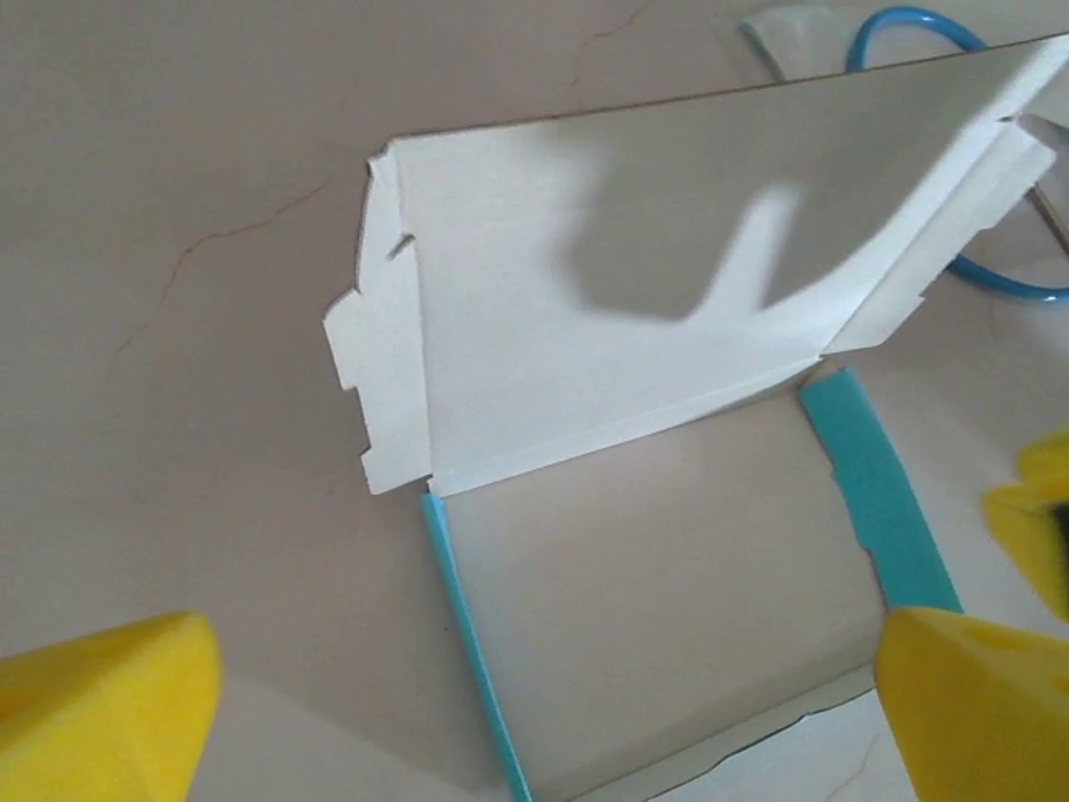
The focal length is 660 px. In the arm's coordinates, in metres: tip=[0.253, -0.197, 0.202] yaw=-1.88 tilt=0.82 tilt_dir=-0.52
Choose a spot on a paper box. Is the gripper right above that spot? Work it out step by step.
Paper box: at (585, 284)
Where the gripper would land: (448, 640)
Offset right in the image ≈ 0.026 m
Offset up in the image ≈ 0.095 m
Image right, in the arm's axes = (cos(yaw), sin(yaw)) = (cos(-1.88), sin(-1.88)) = (-0.304, -0.953)
Image up, in the arm's axes = (-sin(yaw), cos(yaw)) = (0.953, -0.304)
Move = offset right * image right + offset up * image up = 0.026 * (-0.304, -0.953) + 0.095 * (0.953, -0.304) = (0.083, -0.054) m
New position = tip + move = (0.253, -0.197) + (0.083, -0.054) = (0.336, -0.251) m
Length of the move = sqrt(0.083^2 + (-0.054)^2) = 0.099 m
Lined up (within 0.02 m)? 0.099 >= 0.02, so no
